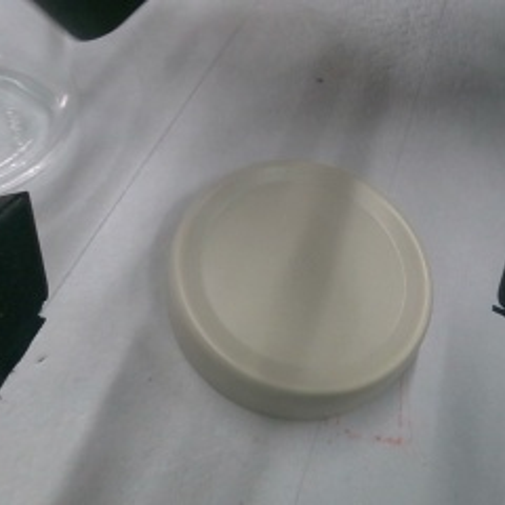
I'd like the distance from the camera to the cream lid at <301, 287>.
Approximately 13.7 centimeters.
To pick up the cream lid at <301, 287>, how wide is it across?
Approximately 8.1 centimeters.
